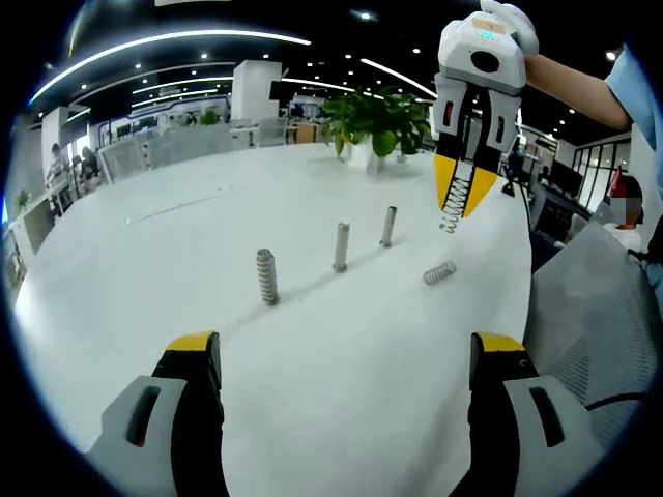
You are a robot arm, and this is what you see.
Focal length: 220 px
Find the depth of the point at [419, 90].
467.4 centimeters
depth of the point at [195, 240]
27.6 centimeters
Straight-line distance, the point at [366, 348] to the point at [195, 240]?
27.6 centimeters
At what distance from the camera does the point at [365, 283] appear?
23.9 centimeters
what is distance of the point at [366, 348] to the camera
16.8 centimeters
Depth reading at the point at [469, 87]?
13.3 centimeters
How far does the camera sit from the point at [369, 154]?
66.7 centimeters
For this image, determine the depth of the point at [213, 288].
20.6 centimeters
